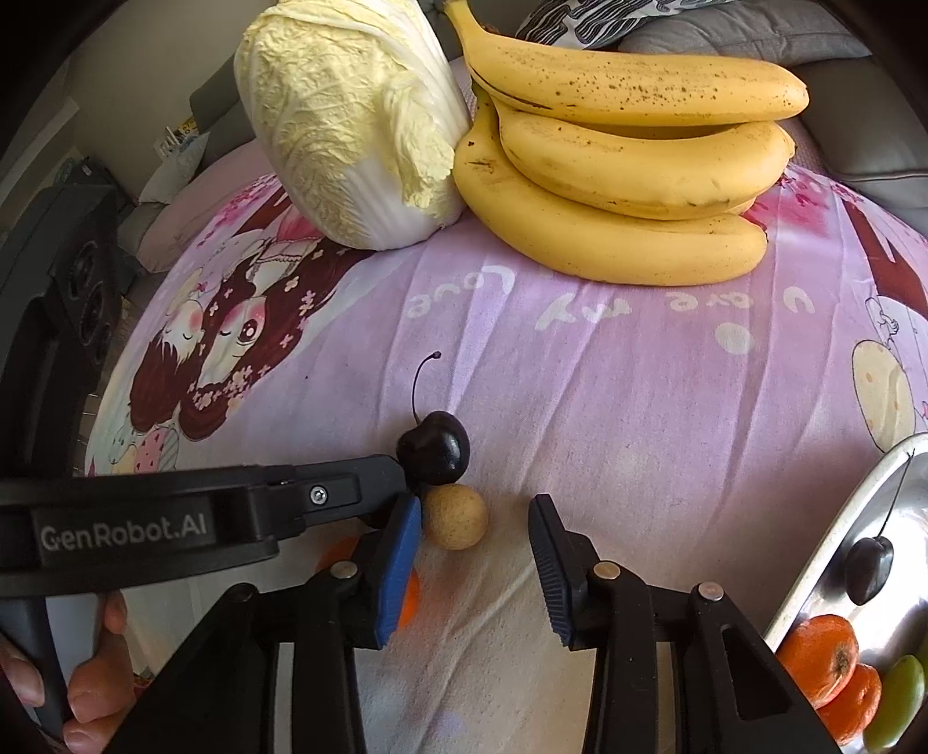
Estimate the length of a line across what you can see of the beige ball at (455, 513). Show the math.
True size ≈ 2.3 cm
Endpoints: (454, 483), (458, 549)
Apparent size = √((458 - 454)² + (549 - 483)²) = 66 px
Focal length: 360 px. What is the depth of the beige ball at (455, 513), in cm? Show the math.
Distance = focal length · true size / apparent size = 360 · 2.3 / 66 = 12.5 cm
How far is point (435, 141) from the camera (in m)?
0.106
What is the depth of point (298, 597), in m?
0.069
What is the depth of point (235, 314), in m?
0.244
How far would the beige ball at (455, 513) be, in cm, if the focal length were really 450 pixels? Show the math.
Distance = focal length · true size / apparent size = 450 · 2.3 / 66 = 15.7 cm
